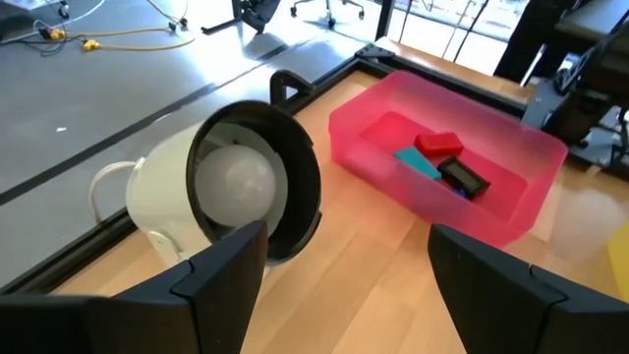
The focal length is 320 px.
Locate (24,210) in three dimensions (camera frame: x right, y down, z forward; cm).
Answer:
(-124.1, 13.0, 133.2)

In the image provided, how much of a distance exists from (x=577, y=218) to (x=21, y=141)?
222.2cm

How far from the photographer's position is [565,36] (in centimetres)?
72.1

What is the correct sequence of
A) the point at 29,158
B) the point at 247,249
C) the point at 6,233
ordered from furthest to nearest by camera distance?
the point at 29,158
the point at 6,233
the point at 247,249

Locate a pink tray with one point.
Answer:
[511, 216]

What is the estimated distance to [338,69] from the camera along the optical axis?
58.6cm

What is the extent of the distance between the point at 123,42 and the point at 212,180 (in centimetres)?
277.0

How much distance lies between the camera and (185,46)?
239.7 centimetres

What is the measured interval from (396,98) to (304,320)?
14.57 inches

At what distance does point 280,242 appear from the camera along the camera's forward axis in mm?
236

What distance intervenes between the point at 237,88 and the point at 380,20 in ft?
3.429

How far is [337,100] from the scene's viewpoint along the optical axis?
543 mm

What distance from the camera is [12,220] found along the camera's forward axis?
129.9cm

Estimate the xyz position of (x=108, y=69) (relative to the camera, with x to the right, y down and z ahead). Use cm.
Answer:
(-140.6, -74.6, 212.1)

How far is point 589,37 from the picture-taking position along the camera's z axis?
0.678 meters

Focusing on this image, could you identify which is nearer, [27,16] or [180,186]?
[180,186]

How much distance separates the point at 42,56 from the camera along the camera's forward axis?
2164mm

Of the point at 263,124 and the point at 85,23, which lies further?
the point at 85,23
